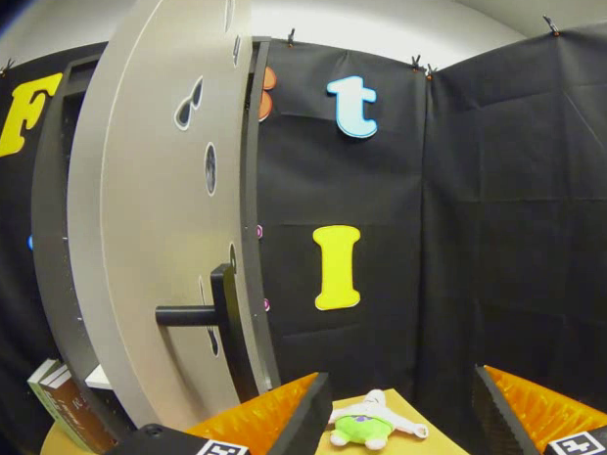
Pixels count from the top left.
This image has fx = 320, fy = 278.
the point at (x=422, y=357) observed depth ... 1203 millimetres
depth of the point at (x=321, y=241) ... 1089 millimetres
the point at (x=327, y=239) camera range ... 1093 millimetres
